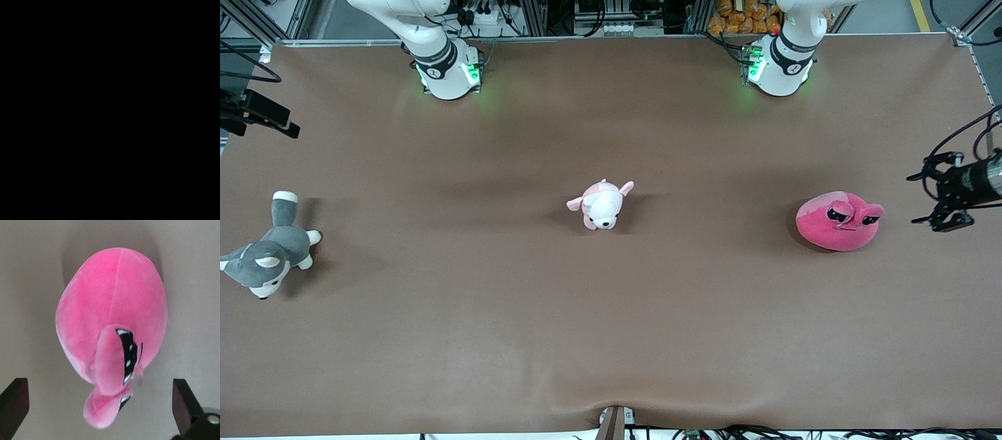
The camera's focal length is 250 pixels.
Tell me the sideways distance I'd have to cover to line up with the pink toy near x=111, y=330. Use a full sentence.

Measured left/right from the fingertips, the pink toy near x=111, y=330 sits 0.6 centimetres to the right.

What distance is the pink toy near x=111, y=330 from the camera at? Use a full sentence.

The depth of the pink toy near x=111, y=330 is 22.0 centimetres.

